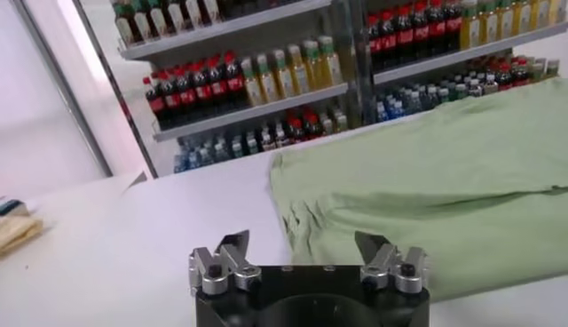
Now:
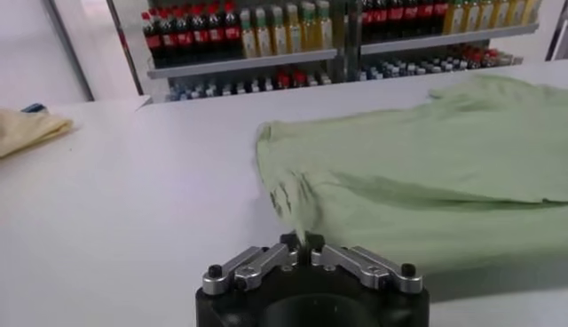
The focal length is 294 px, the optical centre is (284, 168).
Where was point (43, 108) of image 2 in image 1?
[19, 205]
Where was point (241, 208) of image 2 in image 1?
out of view
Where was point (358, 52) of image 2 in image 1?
[372, 82]
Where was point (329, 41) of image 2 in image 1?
[338, 76]
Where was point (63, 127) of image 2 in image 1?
[31, 230]
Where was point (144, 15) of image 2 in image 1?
[145, 80]
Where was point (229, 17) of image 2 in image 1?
[230, 68]
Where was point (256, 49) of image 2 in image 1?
[261, 96]
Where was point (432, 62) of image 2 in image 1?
[454, 80]
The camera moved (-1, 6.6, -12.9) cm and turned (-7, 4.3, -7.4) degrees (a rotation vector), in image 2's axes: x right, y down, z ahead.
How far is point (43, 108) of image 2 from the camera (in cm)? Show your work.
In image 1: (19, 205)
Lens distortion: small
Corrected for the turn = (19, 205) rotated by (7, -4.3, 7.4) degrees = (-24, 132)
Disparity in x = -24 - 43 = -67 px
Pixels from centre = -24 - 284 = -308 px
Depth = (focal length · move right - pixels from centre · move ahead) / disparity = (294 · (-1) - (-308) · (-12.9)) / (-67) = (-294 - 3973.2) / (-67) = -4267.2 / (-67) = 63.7 cm
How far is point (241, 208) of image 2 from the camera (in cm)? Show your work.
In image 1: out of view, so can't triangulate
Depth ≈ 31.6 cm
